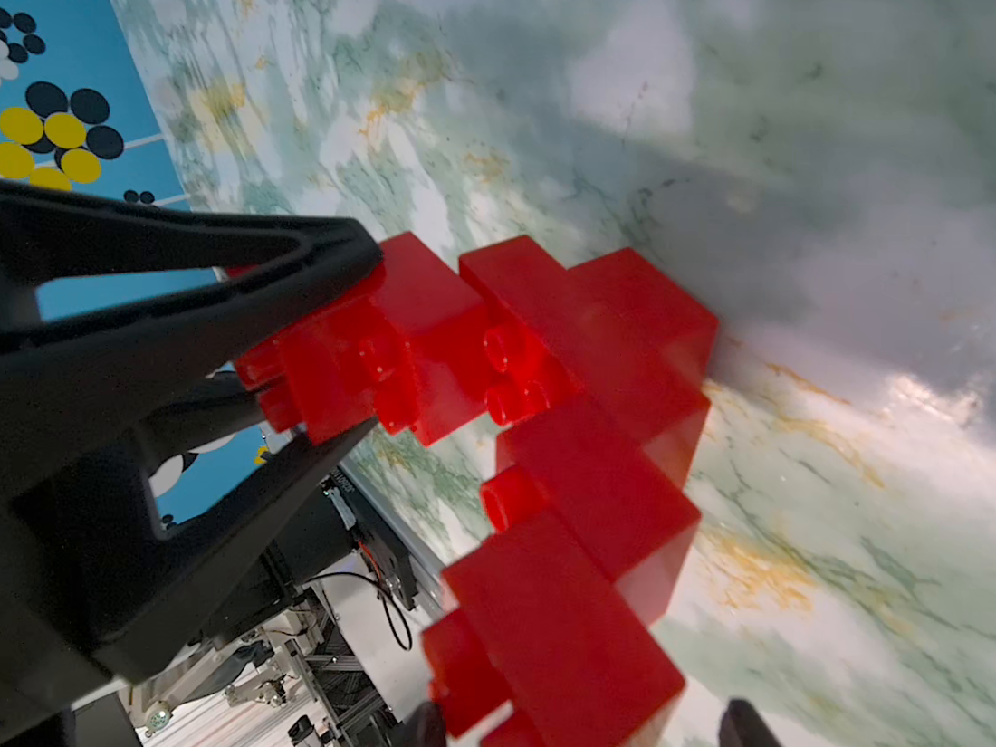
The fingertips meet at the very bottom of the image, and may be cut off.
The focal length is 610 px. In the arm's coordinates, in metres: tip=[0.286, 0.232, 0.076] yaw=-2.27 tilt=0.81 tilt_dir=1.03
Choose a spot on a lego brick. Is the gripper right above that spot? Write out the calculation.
Lego brick: pixel (572, 466)
Where the gripper would land: (799, 505)
Error right in the picture ~ -0.017 m
Error up in the picture ~ 0.031 m
Picture right, in the arm's axes = (cos(yaw), sin(yaw)) = (cos(-2.27), sin(-2.27)) = (-0.644, -0.765)
Picture up, in the arm's axes = (-sin(yaw), cos(yaw)) = (0.765, -0.644)
Move = error right * picture right + error up * picture up = -0.017 * (-0.644, -0.765) + 0.031 * (0.765, -0.644) = (0.035, -0.007) m
New position = tip + move = (0.286, 0.232) + (0.035, -0.007) = (0.321, 0.225) m
Length of the move = sqrt(0.035**2 + (-0.007)**2) = 0.036 m
Lined up (within 0.02 m)? 0.036 >= 0.02, so no
